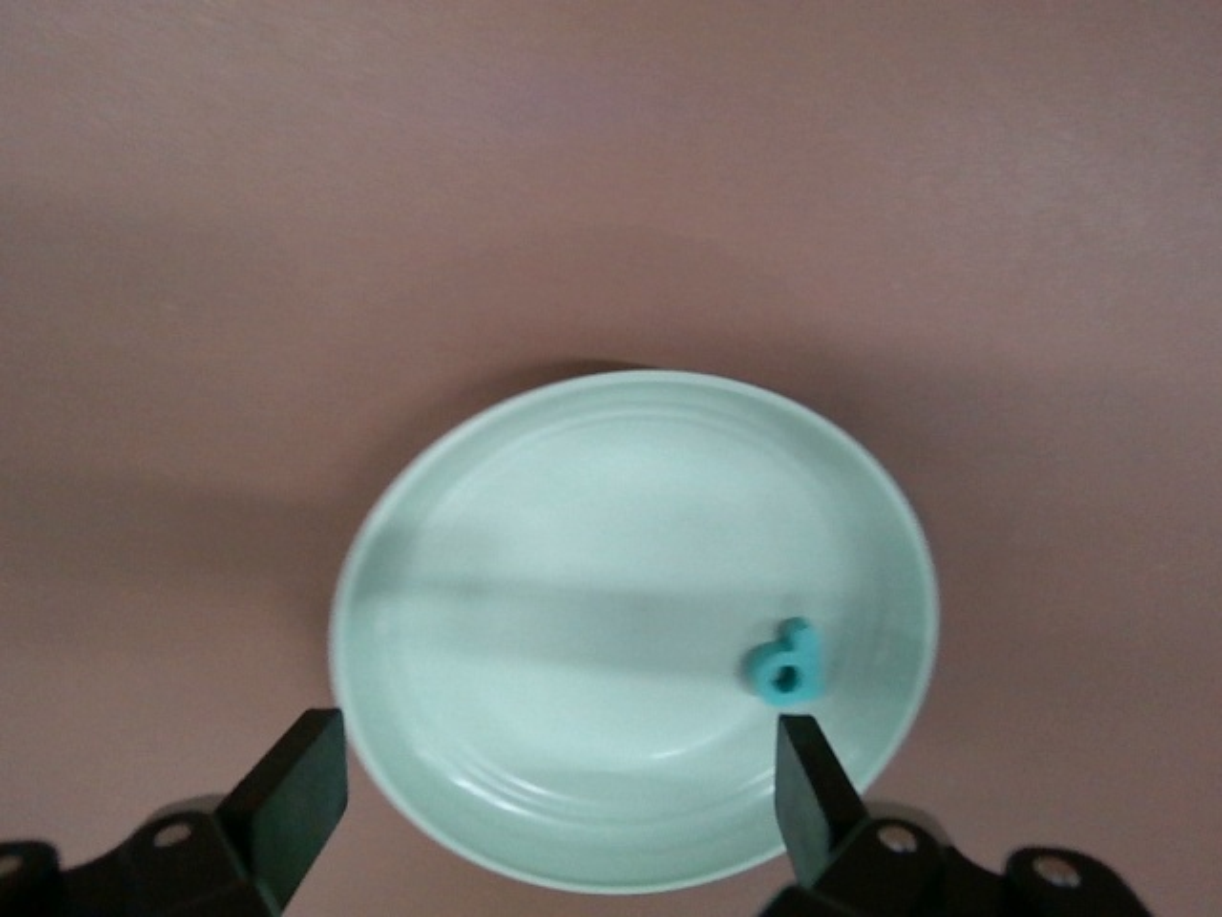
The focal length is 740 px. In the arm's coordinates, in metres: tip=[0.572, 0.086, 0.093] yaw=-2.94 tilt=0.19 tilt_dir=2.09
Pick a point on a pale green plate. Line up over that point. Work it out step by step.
Pale green plate: pixel (566, 577)
Spot straight below the gripper: (564, 556)
Gap right in the picture ≈ 0.000 m
Gap up in the picture ≈ -0.008 m
Picture right, in the arm's axes = (cos(yaw), sin(yaw)) = (cos(-2.94), sin(-2.94)) = (-0.980, -0.200)
Picture up, in the arm's axes = (-sin(yaw), cos(yaw)) = (0.200, -0.980)
Move = gap right · picture right + gap up · picture up = 0.000 · (-0.980, -0.200) + (-0.008) · (0.200, -0.980) = (-0.002, 0.008) m
Target = tip + move = (0.572, 0.086) + (-0.002, 0.008) = (0.570, 0.094) m
Distance to move = √((-0.002)² + 0.008²) = 0.008 m
Lined up before the move (within 0.02 m)? 0.008 < 0.02, so yes
